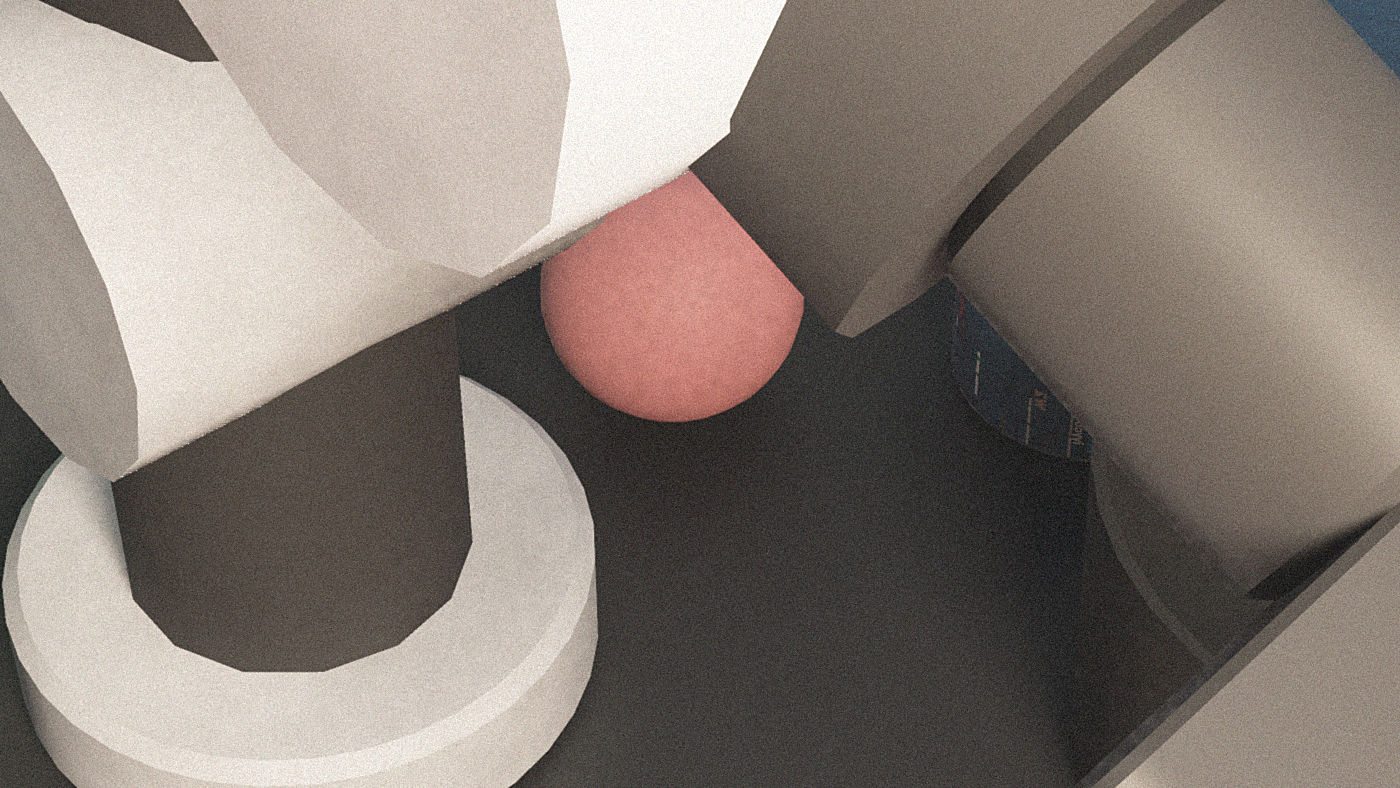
Question: I want to know how far the surface at column 1119, row 555 is from the ball at column 669, row 307.
Answer: 15.9 cm

Question: How far does the camera sit from the ball at column 669, row 307?
Answer: 80.8 cm

Question: Compute the norm of the vector from the surface at column 46, row 442 to the surface at column 77, row 470.
Answer: 5.9 cm

